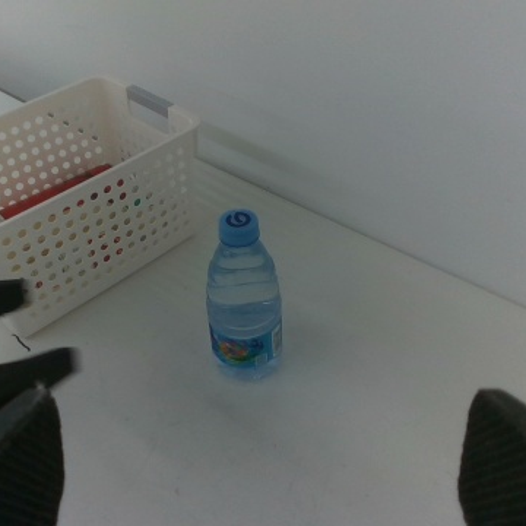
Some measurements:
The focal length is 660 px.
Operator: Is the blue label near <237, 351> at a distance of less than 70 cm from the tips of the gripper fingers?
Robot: yes
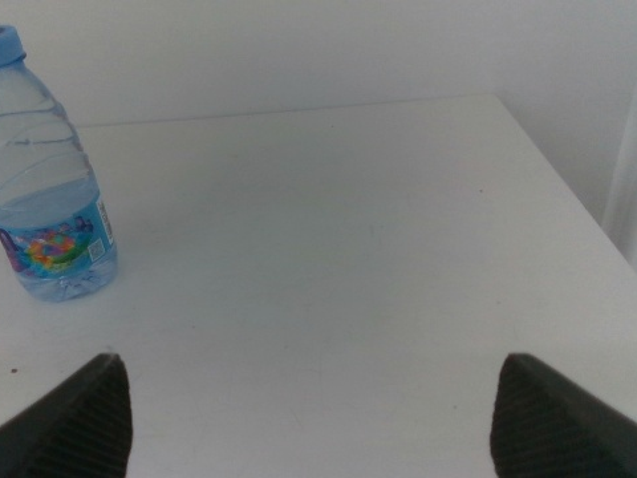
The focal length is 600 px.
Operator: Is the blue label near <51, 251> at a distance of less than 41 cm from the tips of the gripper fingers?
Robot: yes
